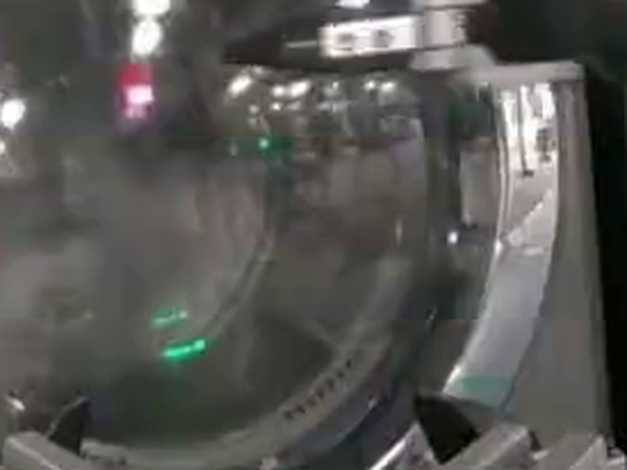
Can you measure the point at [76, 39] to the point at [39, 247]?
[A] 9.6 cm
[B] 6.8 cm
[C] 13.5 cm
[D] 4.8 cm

[C] 13.5 cm

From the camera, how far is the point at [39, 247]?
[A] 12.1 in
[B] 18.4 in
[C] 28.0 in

[B] 18.4 in

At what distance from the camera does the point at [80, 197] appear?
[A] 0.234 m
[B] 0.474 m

[B] 0.474 m

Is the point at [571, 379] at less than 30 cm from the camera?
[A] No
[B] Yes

[A] No

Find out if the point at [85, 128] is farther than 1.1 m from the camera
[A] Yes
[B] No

[B] No

